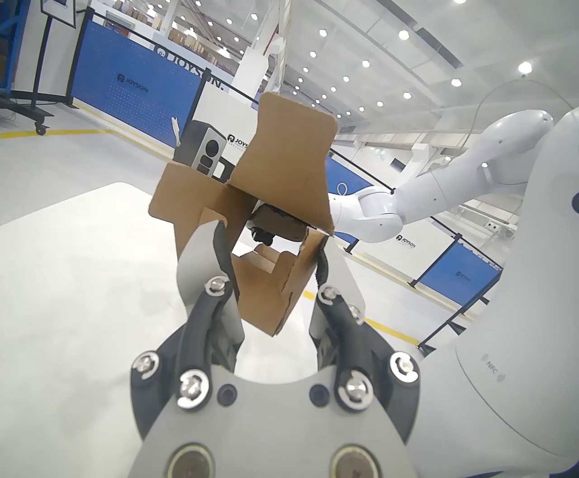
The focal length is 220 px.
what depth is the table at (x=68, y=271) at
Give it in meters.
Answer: ~0.316 meters
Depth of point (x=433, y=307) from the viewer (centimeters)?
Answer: ~330.9 centimeters
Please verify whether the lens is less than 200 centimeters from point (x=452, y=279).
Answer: no
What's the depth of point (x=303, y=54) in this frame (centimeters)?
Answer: ~548.4 centimeters
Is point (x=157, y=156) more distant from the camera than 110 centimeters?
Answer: yes
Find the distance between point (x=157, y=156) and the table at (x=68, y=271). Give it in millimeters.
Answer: ~2916 millimeters
